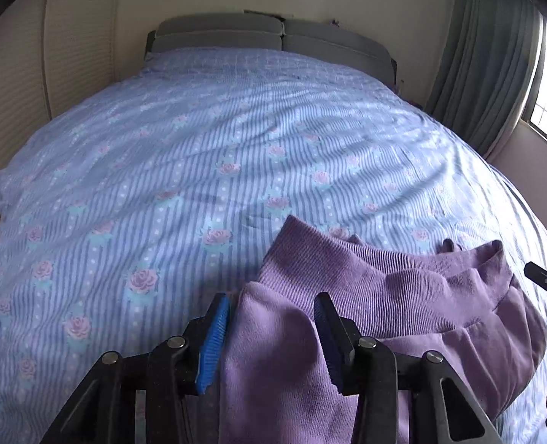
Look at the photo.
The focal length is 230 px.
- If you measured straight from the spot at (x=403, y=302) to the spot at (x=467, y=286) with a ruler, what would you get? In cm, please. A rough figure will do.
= 9
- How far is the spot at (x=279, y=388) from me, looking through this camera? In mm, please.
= 89
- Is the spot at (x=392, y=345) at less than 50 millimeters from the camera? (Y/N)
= N.
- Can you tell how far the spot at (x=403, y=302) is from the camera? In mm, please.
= 141
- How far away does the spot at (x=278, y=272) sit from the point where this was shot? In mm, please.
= 142
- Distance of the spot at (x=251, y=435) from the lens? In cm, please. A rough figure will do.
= 7
